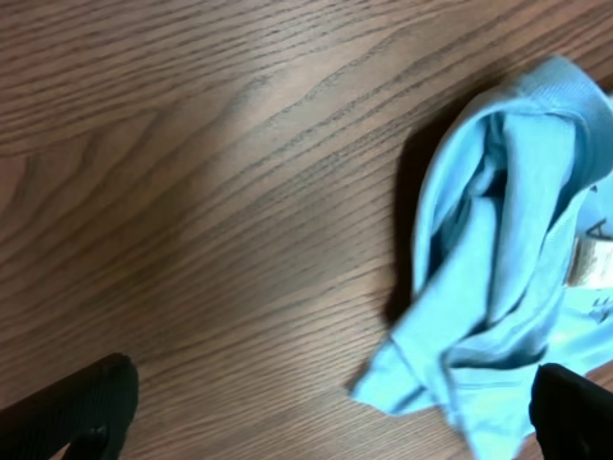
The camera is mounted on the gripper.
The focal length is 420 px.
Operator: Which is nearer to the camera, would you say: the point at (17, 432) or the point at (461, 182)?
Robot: In this photo, of the point at (17, 432) and the point at (461, 182), the one closer to the camera is the point at (17, 432).
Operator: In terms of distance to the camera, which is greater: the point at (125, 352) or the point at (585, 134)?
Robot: Checking the point at (125, 352) against the point at (585, 134), the farther from the camera turns out to be the point at (125, 352).
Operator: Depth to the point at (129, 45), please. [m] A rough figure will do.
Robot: The estimated depth of the point at (129, 45) from the camera is 0.20 m.
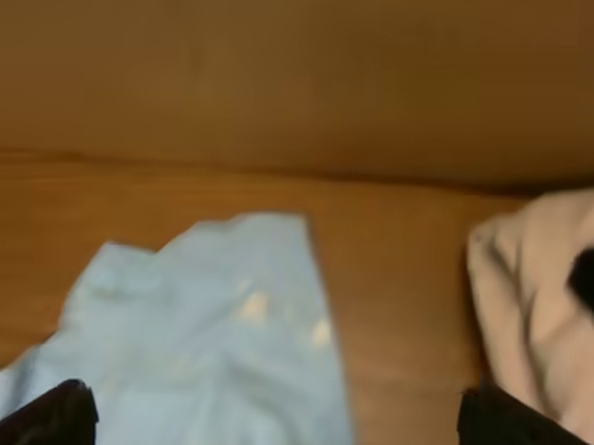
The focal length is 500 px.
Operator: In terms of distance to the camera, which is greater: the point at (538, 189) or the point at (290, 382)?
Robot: Checking the point at (538, 189) against the point at (290, 382), the farther from the camera turns out to be the point at (538, 189).
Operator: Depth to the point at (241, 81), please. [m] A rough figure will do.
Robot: The estimated depth of the point at (241, 81) from the camera is 0.32 m.
